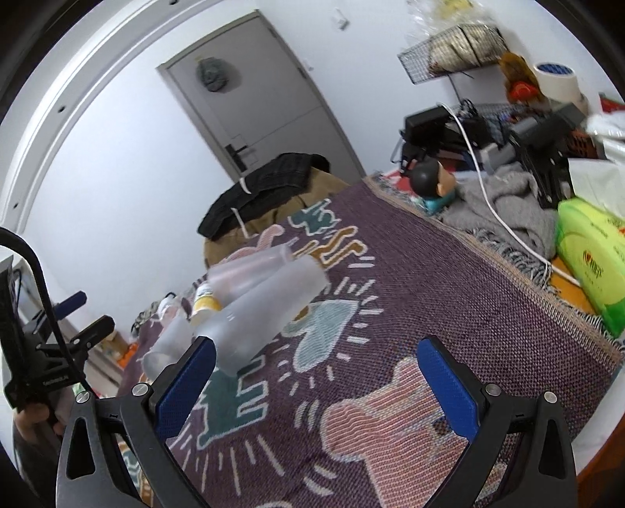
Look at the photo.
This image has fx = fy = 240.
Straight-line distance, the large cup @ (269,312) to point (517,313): 27.9 centimeters.
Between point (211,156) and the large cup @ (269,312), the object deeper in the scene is point (211,156).
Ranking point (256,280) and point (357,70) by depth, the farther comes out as point (357,70).
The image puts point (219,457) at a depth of 19.8 centimeters.
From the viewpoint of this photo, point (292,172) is 65.5 centimeters away.
